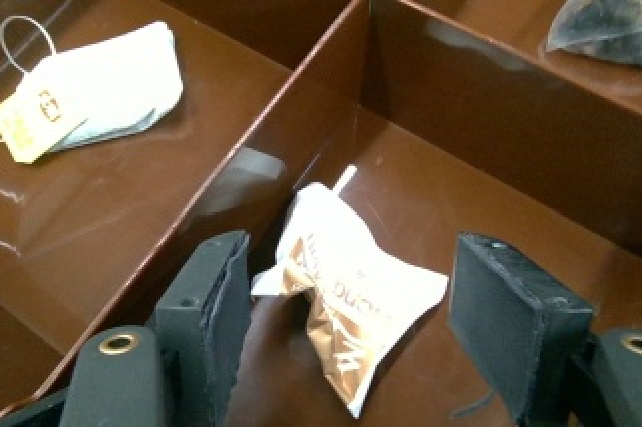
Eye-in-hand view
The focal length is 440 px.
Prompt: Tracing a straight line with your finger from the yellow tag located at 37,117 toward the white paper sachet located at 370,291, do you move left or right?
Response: right

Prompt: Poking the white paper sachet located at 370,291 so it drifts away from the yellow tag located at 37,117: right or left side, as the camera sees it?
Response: left

